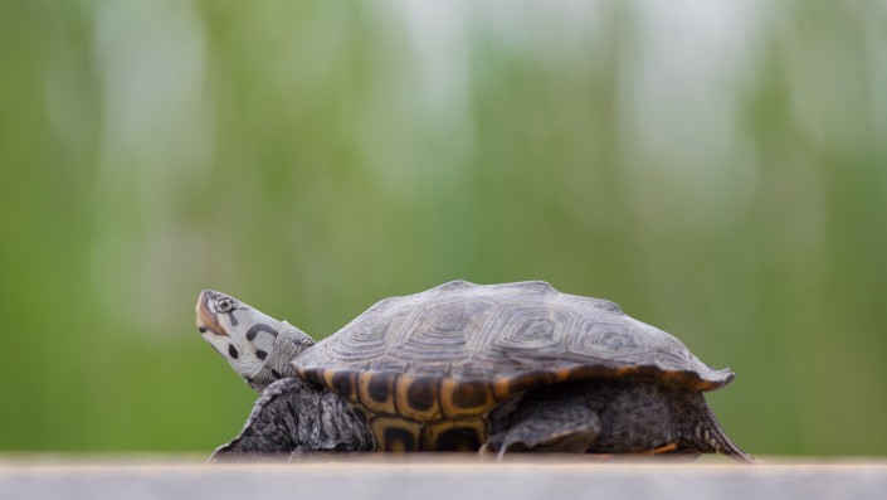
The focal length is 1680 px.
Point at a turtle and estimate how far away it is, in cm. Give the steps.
Position in the image: (468, 379)
Opposite edges: (200, 334), (725, 383)
Size in the image = √((725 - 200)² + (383 - 334)²) = 527 px
Physical size ≈ 21.7 cm
Depth = focal length × physical size / size in the image = 1680 × 21.7 / 527 = 69.2 cm
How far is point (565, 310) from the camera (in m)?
0.694
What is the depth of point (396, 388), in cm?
68.5
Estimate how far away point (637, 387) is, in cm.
68.5
